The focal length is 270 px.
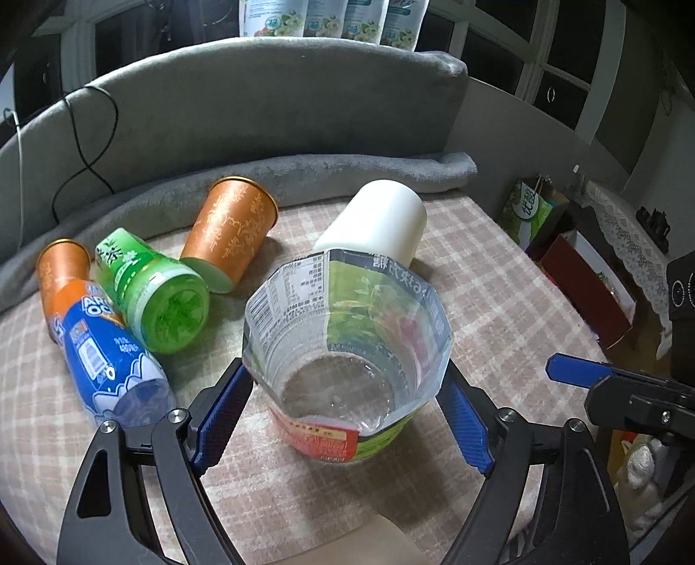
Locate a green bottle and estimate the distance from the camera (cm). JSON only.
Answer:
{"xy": [157, 296], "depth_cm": 13.6}

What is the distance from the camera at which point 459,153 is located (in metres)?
0.36

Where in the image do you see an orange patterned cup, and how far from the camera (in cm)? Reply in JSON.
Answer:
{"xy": [230, 235], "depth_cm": 18.8}

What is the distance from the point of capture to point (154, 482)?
0.11 m

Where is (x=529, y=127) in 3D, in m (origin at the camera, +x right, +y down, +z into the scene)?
(0.407, -0.351, 0.393)

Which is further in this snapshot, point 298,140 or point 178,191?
point 298,140

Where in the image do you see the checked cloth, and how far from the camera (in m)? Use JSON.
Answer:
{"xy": [500, 304], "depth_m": 0.241}

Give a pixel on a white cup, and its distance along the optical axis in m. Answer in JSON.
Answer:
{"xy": [378, 222], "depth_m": 0.185}

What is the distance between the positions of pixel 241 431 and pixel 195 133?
0.29 meters

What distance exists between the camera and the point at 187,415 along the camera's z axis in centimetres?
6.8

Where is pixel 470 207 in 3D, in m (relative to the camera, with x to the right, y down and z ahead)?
(0.187, -0.119, 0.347)

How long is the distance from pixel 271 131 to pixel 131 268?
21.9 centimetres

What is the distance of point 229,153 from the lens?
263mm

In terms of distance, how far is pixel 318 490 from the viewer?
0.13 meters

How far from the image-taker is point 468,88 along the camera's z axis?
294 mm

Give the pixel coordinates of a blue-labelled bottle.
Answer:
(104, 357)

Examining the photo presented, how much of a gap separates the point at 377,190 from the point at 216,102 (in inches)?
7.86

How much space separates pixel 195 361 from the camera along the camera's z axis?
174 millimetres

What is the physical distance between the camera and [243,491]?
0.399 feet

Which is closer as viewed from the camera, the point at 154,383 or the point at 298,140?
the point at 154,383

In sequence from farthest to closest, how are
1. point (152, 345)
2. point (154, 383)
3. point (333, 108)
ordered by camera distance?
point (333, 108) > point (152, 345) > point (154, 383)

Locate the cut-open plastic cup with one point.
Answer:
(348, 361)

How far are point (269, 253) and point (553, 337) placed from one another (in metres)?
0.31
